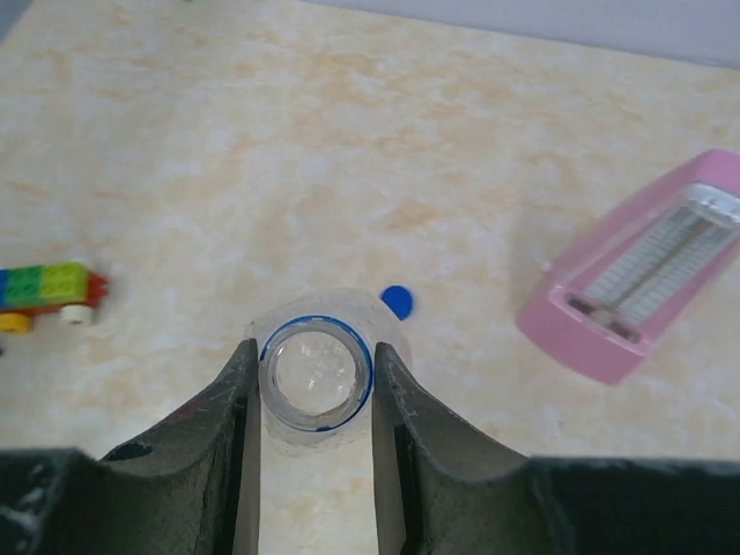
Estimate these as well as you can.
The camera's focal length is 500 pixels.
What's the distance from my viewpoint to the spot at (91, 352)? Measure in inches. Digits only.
17.5

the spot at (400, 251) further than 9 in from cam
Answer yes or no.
yes

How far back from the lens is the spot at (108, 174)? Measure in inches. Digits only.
20.4

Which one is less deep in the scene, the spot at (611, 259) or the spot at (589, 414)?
spot at (611, 259)

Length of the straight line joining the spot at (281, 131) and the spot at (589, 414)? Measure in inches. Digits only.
15.6

